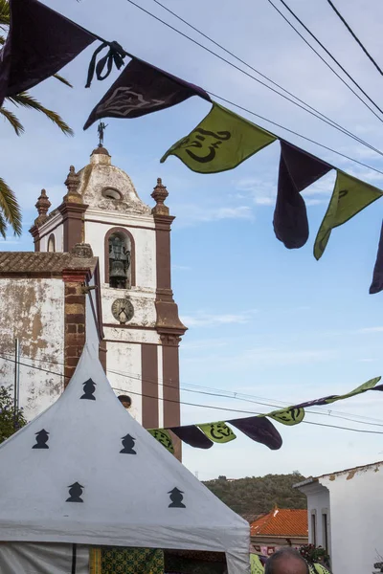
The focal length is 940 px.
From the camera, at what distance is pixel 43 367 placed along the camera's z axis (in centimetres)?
1459

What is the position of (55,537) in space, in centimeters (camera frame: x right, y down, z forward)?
(-118, 217, 812)

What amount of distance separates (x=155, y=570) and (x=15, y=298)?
6805 millimetres

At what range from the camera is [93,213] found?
32.8m

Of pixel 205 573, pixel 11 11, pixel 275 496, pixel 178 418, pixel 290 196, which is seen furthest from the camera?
pixel 275 496

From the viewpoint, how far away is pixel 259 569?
10.2 meters

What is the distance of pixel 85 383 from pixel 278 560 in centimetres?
646

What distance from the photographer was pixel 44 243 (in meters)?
34.5

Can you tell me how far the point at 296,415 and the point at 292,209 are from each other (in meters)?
4.93

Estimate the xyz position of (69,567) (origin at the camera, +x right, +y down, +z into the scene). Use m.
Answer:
(-1.08, 2.49, 8.29)

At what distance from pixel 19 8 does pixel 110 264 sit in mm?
28048

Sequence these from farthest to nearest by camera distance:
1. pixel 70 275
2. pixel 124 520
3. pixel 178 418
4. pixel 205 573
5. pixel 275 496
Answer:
1. pixel 275 496
2. pixel 178 418
3. pixel 70 275
4. pixel 205 573
5. pixel 124 520

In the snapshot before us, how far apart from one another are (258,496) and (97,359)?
2156 inches

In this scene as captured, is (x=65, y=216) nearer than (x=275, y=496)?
Yes

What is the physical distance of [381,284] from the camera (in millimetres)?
6926

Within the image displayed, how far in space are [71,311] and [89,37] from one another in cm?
969

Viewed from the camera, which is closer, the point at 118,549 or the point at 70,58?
the point at 70,58

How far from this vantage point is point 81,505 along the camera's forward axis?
8352mm

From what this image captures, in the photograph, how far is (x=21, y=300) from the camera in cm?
1511

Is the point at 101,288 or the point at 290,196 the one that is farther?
the point at 101,288

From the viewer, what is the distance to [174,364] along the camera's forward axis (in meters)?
32.1

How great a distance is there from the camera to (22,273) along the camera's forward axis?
15.2 meters

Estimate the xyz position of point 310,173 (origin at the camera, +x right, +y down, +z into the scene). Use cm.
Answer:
(80, -76, 632)
